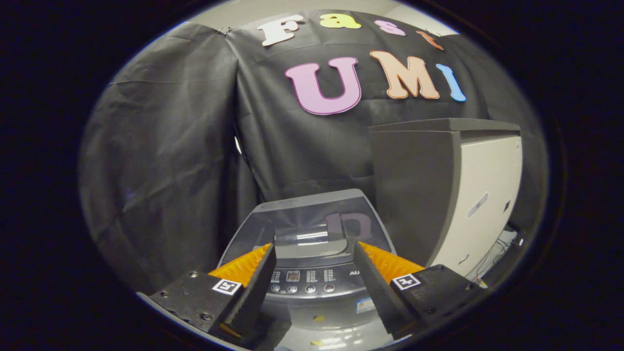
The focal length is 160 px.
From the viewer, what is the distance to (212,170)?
0.416 m

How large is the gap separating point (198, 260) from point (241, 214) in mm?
274

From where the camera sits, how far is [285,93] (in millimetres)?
565

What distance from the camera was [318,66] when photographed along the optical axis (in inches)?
19.04

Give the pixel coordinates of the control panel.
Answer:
[304, 282]

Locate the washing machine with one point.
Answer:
(312, 253)

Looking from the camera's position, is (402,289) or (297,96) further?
(297,96)

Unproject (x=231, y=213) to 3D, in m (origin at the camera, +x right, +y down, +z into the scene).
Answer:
(-0.287, 0.124, 0.483)

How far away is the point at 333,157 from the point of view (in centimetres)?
66.2

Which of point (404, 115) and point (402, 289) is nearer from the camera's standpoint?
point (402, 289)

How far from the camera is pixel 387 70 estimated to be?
1.457 feet

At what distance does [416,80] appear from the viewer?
1.479 ft

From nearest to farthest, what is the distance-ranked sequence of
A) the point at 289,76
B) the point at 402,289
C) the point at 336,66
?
the point at 402,289
the point at 336,66
the point at 289,76

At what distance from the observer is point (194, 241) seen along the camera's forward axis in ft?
0.989

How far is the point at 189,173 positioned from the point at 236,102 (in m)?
0.414

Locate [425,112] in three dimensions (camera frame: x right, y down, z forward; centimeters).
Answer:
(48.8, -35.7, 52.2)

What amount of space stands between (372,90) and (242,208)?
73.7 centimetres

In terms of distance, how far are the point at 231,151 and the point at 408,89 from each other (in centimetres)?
79.0

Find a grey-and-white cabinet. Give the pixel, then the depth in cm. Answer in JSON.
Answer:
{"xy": [448, 195], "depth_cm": 13.5}

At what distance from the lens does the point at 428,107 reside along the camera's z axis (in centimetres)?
50.9
